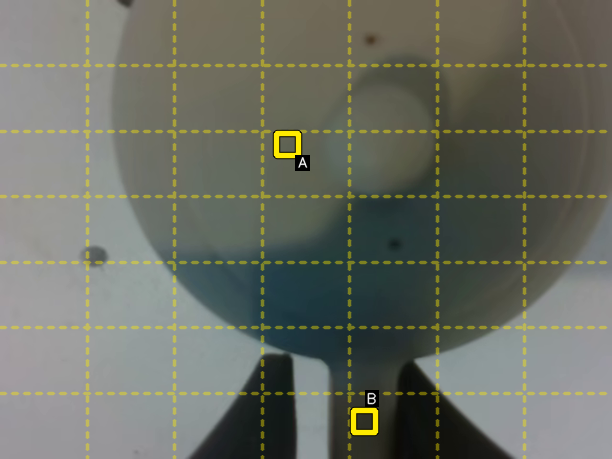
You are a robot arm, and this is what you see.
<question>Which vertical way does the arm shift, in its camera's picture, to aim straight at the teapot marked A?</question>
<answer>up</answer>
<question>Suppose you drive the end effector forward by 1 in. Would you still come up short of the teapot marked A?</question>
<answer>yes</answer>
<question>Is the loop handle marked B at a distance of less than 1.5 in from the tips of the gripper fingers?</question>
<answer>yes</answer>
